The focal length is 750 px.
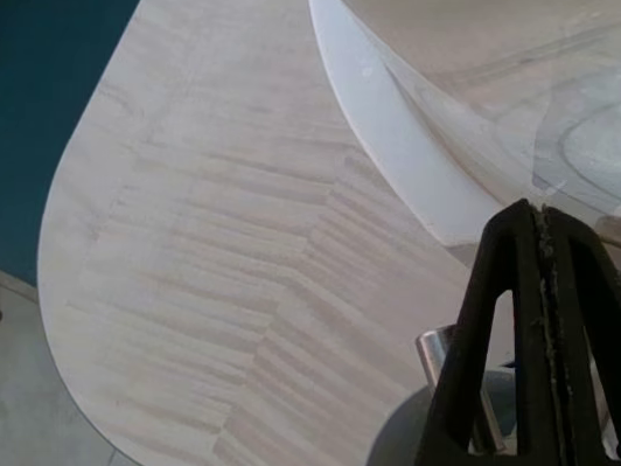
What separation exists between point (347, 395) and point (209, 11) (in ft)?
0.852

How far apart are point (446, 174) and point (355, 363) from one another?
266 millimetres

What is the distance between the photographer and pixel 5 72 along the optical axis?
985 mm

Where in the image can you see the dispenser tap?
(434, 348)

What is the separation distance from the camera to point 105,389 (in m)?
0.460

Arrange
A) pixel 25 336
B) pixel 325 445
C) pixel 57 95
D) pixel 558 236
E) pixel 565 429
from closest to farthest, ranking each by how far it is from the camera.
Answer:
pixel 565 429
pixel 558 236
pixel 325 445
pixel 57 95
pixel 25 336

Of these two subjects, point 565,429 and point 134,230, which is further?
point 134,230

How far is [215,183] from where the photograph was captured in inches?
18.25

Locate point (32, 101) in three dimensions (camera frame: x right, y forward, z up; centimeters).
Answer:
(-31.0, 95.2, 14.9)

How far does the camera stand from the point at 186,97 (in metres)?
0.491

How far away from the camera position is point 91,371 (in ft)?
1.537

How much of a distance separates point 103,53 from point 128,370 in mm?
560

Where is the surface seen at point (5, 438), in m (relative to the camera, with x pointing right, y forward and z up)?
(-0.552, 1.522, -0.383)

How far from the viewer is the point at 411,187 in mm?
142

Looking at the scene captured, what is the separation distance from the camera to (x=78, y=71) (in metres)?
0.931

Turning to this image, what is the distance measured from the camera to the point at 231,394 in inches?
16.59

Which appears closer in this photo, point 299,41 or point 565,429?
point 565,429

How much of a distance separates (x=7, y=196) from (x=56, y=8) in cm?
23.0
